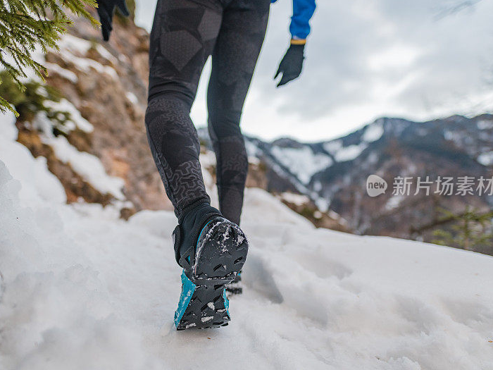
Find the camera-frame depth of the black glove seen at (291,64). 119.2 cm.
